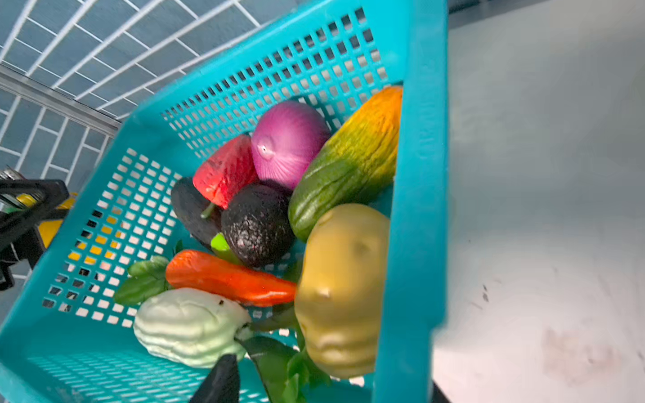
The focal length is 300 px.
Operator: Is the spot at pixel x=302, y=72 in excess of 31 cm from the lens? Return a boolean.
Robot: false
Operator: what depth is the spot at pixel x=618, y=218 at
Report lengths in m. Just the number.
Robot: 0.166
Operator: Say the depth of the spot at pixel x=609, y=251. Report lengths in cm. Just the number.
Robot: 16.5
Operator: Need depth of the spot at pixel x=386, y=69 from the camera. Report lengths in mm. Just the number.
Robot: 219
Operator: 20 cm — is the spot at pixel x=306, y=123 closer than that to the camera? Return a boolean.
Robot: false
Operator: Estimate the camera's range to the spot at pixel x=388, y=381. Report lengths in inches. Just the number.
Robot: 2.9
